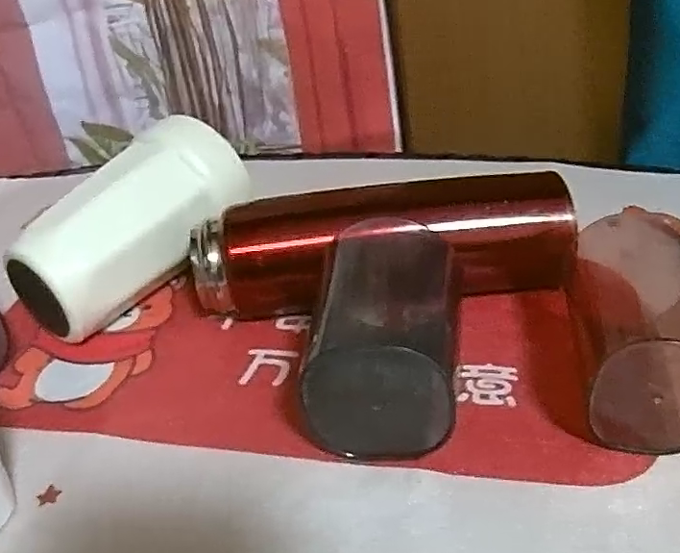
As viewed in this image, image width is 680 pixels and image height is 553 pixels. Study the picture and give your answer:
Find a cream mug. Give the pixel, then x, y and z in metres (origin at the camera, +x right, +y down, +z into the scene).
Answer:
[129,232], at (-0.113, -0.026, 0.381)

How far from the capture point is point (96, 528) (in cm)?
27.4

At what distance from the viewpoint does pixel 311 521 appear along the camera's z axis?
270mm

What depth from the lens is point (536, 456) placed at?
0.954 ft

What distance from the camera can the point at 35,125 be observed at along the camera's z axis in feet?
2.66

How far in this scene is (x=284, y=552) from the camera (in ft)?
0.85

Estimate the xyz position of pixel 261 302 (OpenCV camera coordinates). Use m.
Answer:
(-0.041, 0.014, 0.376)

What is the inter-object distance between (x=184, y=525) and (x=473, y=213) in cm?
20.8

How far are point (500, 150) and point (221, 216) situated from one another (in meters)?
0.41

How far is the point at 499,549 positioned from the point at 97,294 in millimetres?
243

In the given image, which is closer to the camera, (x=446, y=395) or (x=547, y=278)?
(x=446, y=395)

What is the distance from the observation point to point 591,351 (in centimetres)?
27.9

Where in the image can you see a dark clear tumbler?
[383,347]

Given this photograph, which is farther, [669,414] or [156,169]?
[156,169]

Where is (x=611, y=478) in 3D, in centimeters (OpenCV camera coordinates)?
(11.5, 7.7, 27.6)

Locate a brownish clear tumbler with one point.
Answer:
[652,347]

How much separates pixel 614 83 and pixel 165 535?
50.1 centimetres

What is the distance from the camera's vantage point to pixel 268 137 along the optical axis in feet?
2.65

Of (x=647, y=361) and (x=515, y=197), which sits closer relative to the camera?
(x=647, y=361)

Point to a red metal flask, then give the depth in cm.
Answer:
(506,233), 36.2 cm

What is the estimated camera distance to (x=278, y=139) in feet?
2.66
